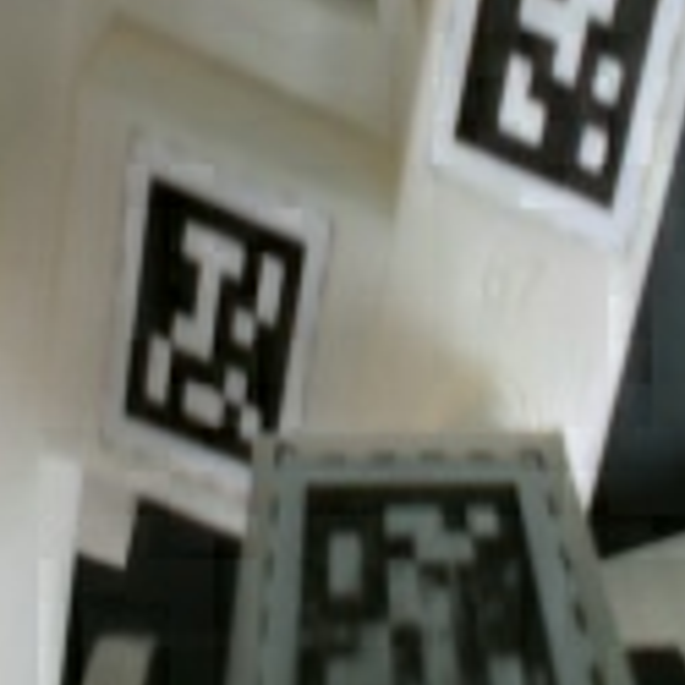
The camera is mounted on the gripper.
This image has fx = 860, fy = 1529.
From the camera, how far is the surface at column 216, row 380?
A. 16.9 cm
B. 11.3 cm
C. 7.5 cm
B
How do the surface at column 2, row 347 and the surface at column 57, row 583 compare, which is closer to the camera?
A. the surface at column 57, row 583
B. the surface at column 2, row 347
B
Give the depth of the surface at column 375, row 243 relative to the camera.
A. 21.3 cm
B. 10.8 cm
B
Checking: how far is the surface at column 671, row 101 from my camera right now?
A. 7.1 cm
B. 10.2 cm
C. 3.5 cm
D. 5.0 cm
B
Quick one: depth of the surface at column 364, row 337?
A. 11.1 cm
B. 16.5 cm
A
